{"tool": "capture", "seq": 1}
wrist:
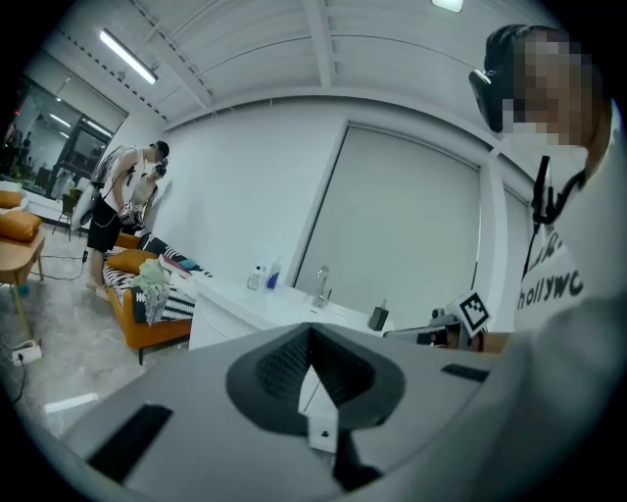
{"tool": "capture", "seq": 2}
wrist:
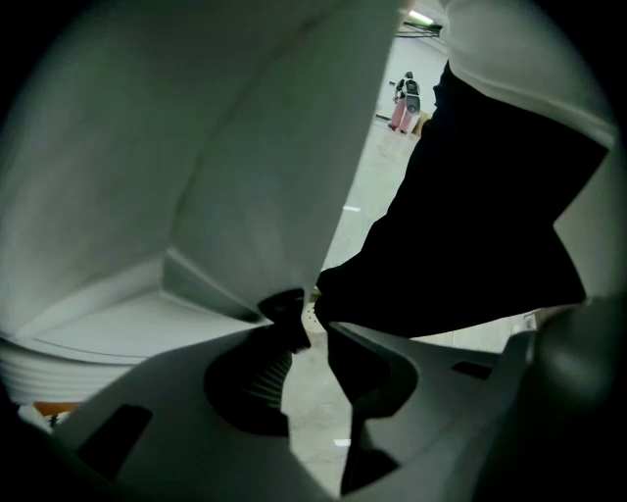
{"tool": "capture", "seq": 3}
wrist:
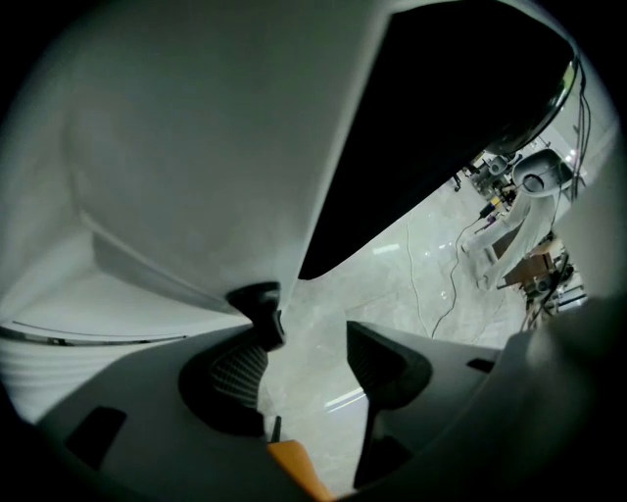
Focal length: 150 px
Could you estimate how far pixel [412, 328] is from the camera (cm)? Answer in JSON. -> {"result_cm": 61.7}
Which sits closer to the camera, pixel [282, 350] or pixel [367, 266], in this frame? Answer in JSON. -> {"result": "pixel [282, 350]"}
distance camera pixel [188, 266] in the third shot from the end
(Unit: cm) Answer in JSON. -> {"result_cm": 105.0}
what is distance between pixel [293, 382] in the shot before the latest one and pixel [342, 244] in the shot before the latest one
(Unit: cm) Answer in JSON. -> {"result_cm": 69.3}
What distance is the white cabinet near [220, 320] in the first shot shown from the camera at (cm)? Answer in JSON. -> {"result_cm": 53.5}
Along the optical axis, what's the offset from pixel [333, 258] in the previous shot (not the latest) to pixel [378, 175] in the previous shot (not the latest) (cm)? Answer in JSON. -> {"result_cm": 43.6}
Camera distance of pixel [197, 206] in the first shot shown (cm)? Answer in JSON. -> {"result_cm": 125.8}
